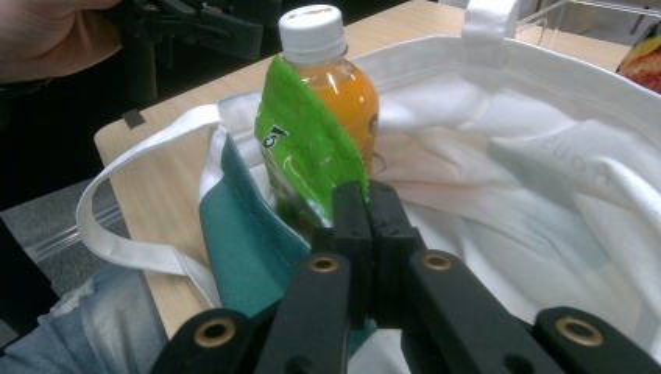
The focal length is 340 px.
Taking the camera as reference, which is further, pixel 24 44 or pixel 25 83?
pixel 25 83

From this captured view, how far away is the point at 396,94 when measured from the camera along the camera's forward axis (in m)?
0.24

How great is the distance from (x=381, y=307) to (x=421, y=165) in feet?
0.68

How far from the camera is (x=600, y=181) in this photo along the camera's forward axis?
0.526 feet

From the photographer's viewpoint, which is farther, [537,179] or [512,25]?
[537,179]

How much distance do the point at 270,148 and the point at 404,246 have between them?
0.08m

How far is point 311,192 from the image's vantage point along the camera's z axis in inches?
5.00

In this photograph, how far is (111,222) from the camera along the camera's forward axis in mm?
1246

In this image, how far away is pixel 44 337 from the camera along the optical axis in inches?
12.89

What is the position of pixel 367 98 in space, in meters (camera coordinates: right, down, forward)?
(0.019, -0.046, 0.176)

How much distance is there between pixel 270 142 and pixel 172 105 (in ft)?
1.25

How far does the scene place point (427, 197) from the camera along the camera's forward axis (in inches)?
10.72

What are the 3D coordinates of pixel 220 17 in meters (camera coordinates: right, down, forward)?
(-0.076, -0.118, 0.235)

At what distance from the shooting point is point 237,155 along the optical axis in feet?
0.57

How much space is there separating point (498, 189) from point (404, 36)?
355mm

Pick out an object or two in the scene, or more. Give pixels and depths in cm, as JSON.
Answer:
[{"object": "bottle", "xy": [343, 94], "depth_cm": 16.8}, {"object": "green packet", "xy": [307, 147], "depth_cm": 12.6}]

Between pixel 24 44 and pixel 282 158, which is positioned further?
pixel 24 44

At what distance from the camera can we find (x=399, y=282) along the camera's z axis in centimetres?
8.0
